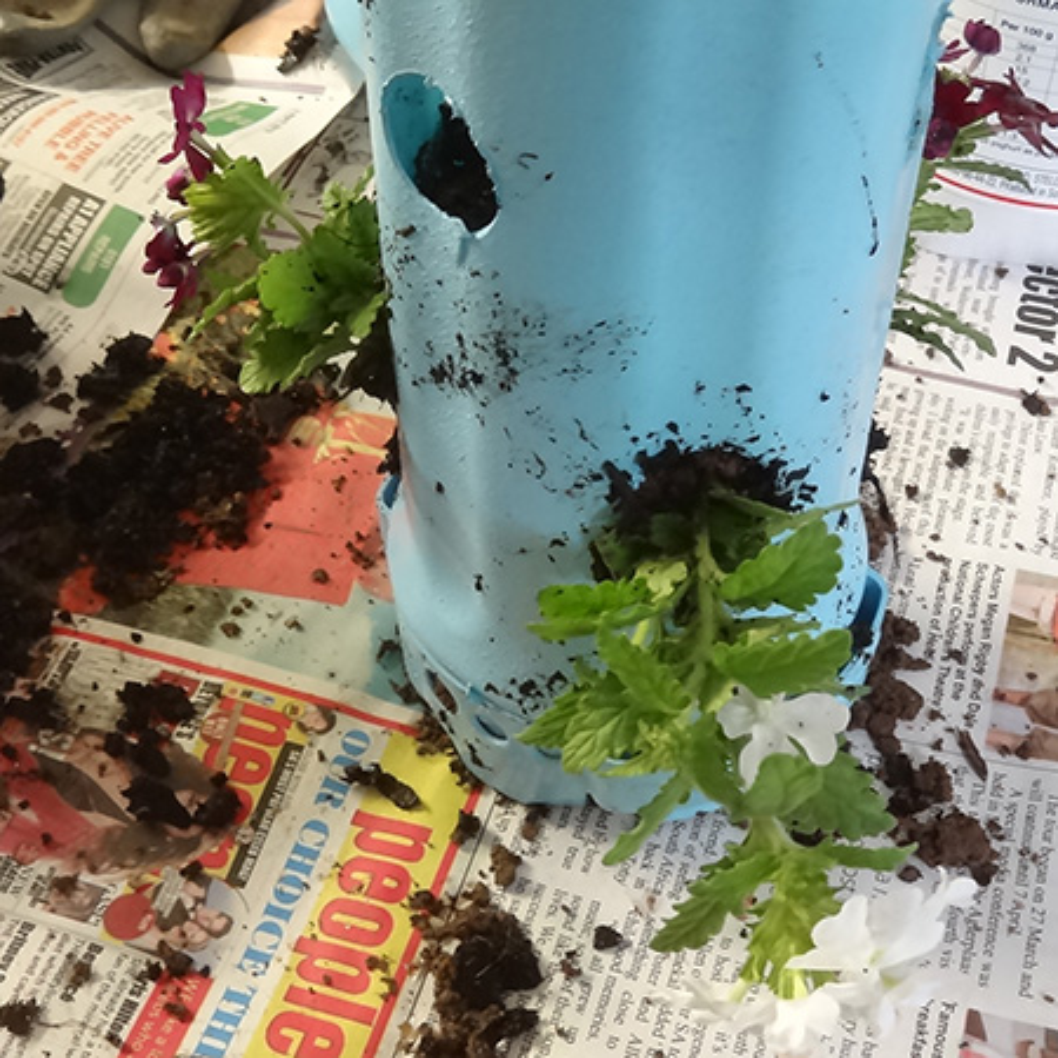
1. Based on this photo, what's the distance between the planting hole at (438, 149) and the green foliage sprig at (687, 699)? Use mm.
179
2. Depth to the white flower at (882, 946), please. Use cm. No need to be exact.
50
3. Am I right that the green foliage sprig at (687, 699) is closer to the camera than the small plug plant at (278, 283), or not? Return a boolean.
True
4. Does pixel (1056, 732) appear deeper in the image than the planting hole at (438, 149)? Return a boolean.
True
